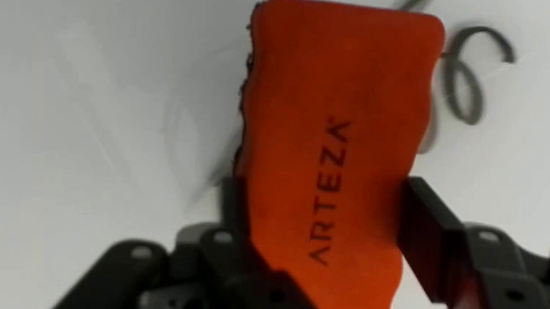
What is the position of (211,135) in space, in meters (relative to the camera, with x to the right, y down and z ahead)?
(-0.030, -0.009, 0.247)

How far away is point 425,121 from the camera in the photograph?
0.159m

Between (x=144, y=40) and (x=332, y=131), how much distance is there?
0.389 ft

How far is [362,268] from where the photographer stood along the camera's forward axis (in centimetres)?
16.6

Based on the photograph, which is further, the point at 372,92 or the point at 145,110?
the point at 145,110

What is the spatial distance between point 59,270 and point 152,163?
3.13 inches

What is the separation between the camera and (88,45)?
0.235 meters

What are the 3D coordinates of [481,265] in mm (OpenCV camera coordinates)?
(42, 23, 114)

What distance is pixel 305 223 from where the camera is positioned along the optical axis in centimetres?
16.0

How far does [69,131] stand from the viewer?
0.812ft

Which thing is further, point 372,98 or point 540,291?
point 372,98

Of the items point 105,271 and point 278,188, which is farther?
point 278,188

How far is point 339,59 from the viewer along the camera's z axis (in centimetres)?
15.0

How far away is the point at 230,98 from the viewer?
24.2cm

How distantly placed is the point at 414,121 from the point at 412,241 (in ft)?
0.113

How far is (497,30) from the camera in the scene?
0.229 meters

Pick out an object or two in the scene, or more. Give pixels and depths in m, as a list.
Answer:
- orange-red duster (343, 76): 0.151 m

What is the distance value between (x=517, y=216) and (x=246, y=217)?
161mm
